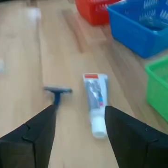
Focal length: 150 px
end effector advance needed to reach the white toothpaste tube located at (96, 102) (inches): 2.8
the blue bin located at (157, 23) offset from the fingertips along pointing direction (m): 0.238
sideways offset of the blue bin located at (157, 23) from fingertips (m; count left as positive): -0.169
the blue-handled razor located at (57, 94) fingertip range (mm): 112
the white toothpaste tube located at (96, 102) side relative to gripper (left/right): right
